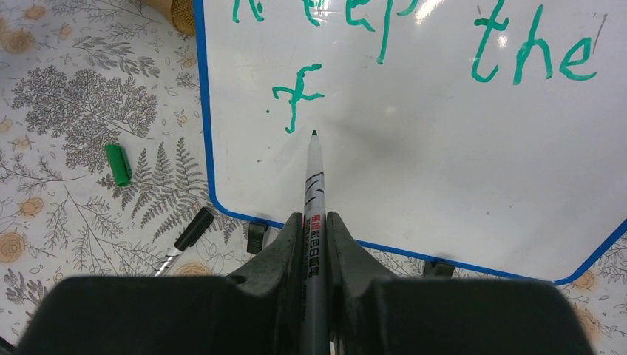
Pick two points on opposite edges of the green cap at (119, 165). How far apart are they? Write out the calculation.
Physical size ≈ 4.3 cm
Edges: (112, 143), (126, 185)
Apparent size = √((126 − 112)² + (185 − 143)²) = 44 px
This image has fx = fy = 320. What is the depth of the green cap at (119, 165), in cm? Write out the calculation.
Distance = focal length × physical size / apparent size = 320 × 4.3 / 44 = 31.3 cm
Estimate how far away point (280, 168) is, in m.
0.238
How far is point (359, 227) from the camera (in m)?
0.252
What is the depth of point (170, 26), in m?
0.344
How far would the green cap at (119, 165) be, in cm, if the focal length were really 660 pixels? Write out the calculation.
Distance = focal length × physical size / apparent size = 660 × 4.3 / 44 = 64.5 cm
